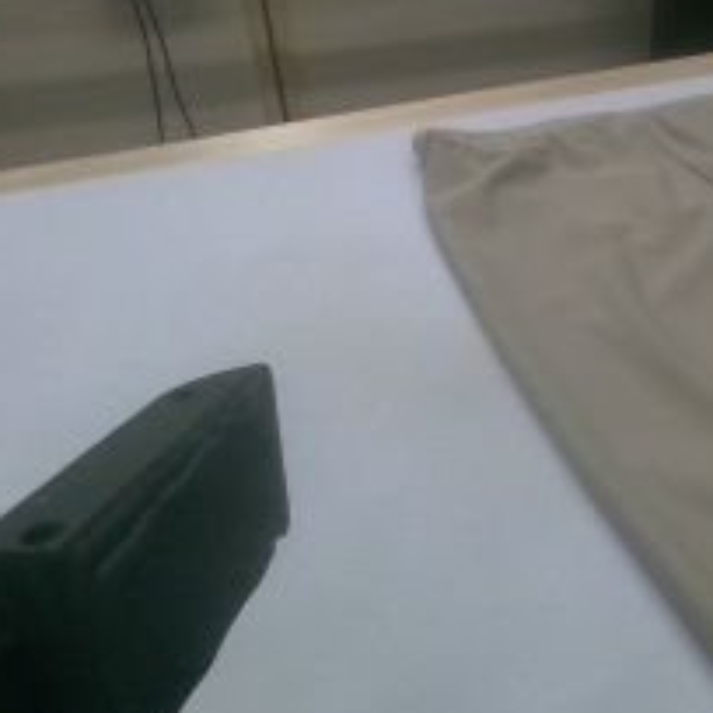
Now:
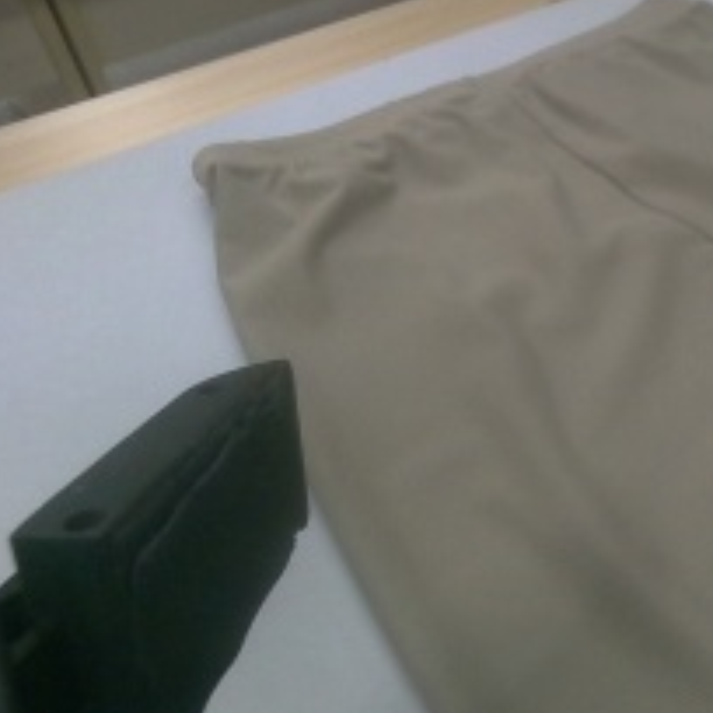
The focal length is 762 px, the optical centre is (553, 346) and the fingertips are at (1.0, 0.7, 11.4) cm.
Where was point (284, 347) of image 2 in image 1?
[466, 237]
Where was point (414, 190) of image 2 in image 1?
[560, 169]
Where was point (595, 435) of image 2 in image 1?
[665, 301]
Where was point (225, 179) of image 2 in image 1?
[437, 143]
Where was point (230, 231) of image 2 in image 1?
[436, 172]
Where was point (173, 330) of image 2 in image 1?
[386, 223]
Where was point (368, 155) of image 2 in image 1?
[533, 145]
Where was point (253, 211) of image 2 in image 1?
[452, 163]
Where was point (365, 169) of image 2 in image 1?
[530, 151]
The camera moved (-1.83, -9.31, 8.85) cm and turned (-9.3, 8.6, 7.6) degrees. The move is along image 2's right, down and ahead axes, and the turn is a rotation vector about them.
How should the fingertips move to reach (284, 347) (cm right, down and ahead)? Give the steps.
Same point in image 1: (466, 237)
Lens distortion: small
Corrected for the turn = (466, 237) rotated by (9.3, -8.6, -7.6) degrees = (318, 123)
Shift in y = 123 - 347 = -224 px
Pixels from centre = 123 - 346 = -223 px
Depth = (focal length * move down - pixels from centre * move ahead) / shift = (762 * (-9.31) - (-223) * 8.85) / (-224) = (-7094.22 - (-1973.55)) / (-224) = -5120.67 / (-224) = 22.9 cm
Right of the camera = (x - centre x) * depth / focal length = (284 - 553) * 22.9 / 762 = -8.1 cm
Down from the camera = (y - centre y) * depth / focal length = (347 - 346) * 22.9 / 762 = 0.0 cm
From the fingertips = (right, down, depth) - fingertips = (-8.1, 0.0, 22.9) - (1.0, 0.7, 11.4) = (-9.1, -0.7, 11.5) cm
Between the fingers? no
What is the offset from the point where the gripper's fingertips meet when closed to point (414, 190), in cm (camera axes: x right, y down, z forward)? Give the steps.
Same point in image 1: (560, 169)
Lens distortion: small
Corrected for the turn = (560, 169) rotated by (9.3, -8.6, -7.6) degrees = (408, 38)
Shift in y = 38 - 190 = -152 px
Pixels from centre = 38 - 346 = -308 px
Depth = (focal length * move down - pixels from centre * move ahead) / shift = (762 * (-9.31) - (-308) * 8.85) / (-152) = (-7094.22 - (-2725.8)) / (-152) = -4368.42 / (-152) = 28.7 cm
Right of the camera = (x - centre x) * depth / focal length = (414 - 553) * 28.7 / 762 = -5.2 cm
Down from the camera = (y - centre y) * depth / focal length = (190 - 346) * 28.7 / 762 = -5.9 cm
From the fingertips = (right, down, depth) - fingertips = (-5.2, -5.9, 28.7) - (1.0, 0.7, 11.4) = (-6.2, -6.6, 17.3) cm
Between the fingers? no
